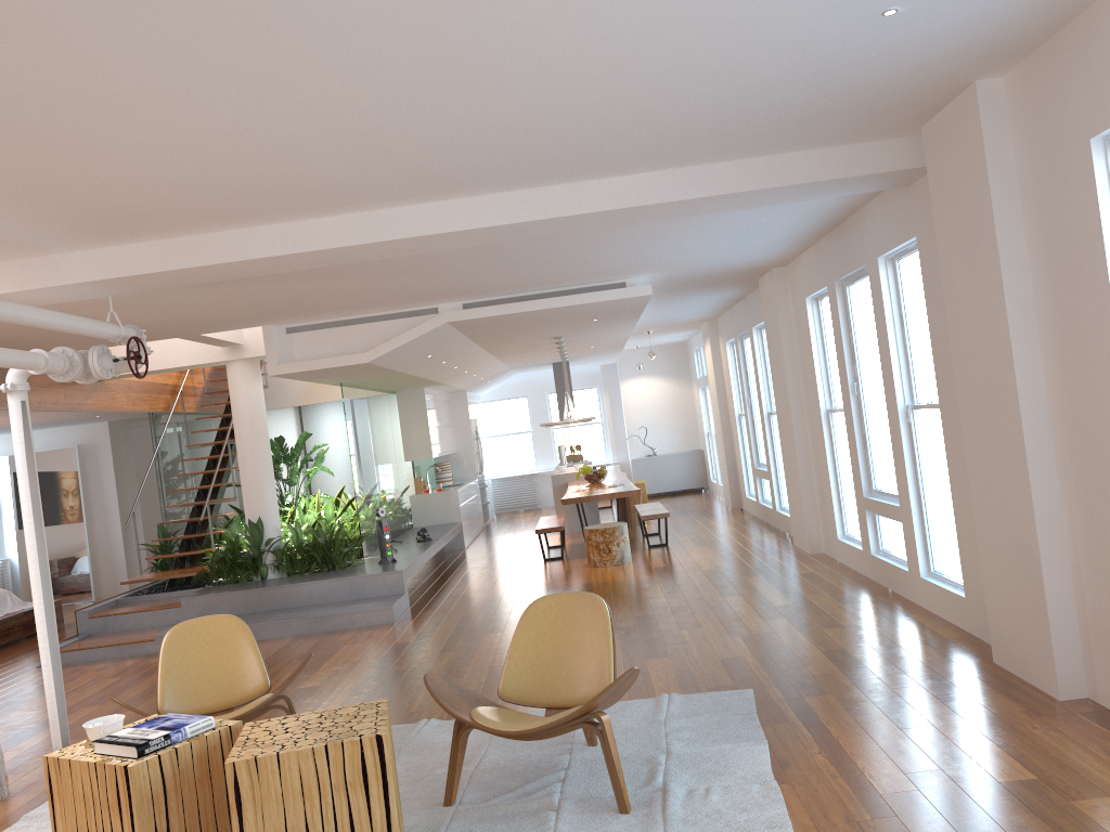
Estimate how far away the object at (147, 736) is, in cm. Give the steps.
Endpoints: (102, 754), (201, 715)
Real size ≈ 40.6 cm
Size in pixels = √((201 - 102)² + (754 - 715)²) = 106 px
Focal length ≈ 960 px
Distance = focal length × real size / size in pixels = 960 × 40.6 / 106 = 367.7 cm
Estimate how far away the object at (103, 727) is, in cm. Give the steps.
Endpoints: (86, 733), (125, 716)
Real size ≈ 16.5 cm
Size in pixels = √((125 - 86)² + (733 - 716)²) = 43 px
Distance = focal length × real size / size in pixels = 960 × 16.5 / 43 = 368.4 cm
